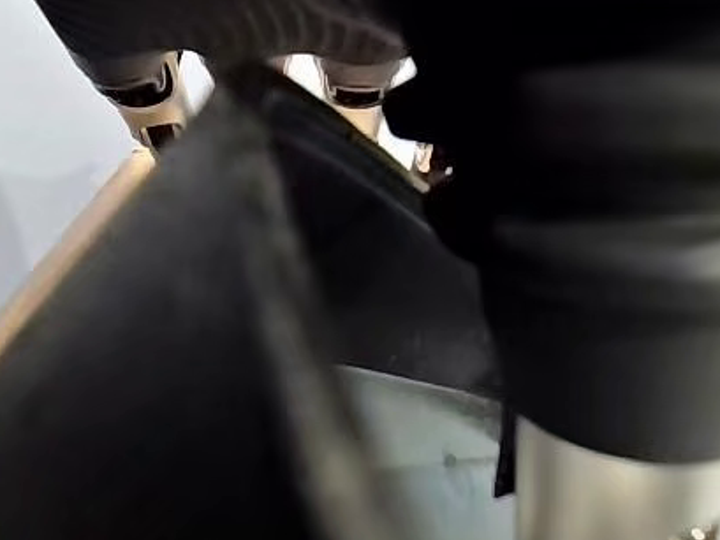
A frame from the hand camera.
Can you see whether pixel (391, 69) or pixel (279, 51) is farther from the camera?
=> pixel (391, 69)
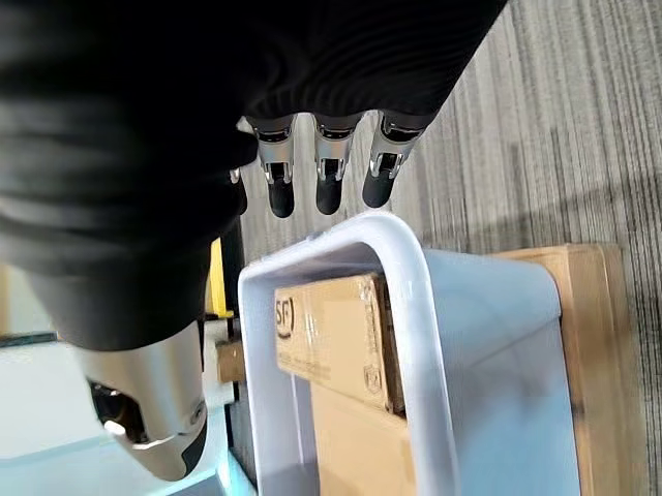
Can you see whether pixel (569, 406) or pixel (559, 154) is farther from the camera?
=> pixel (559, 154)
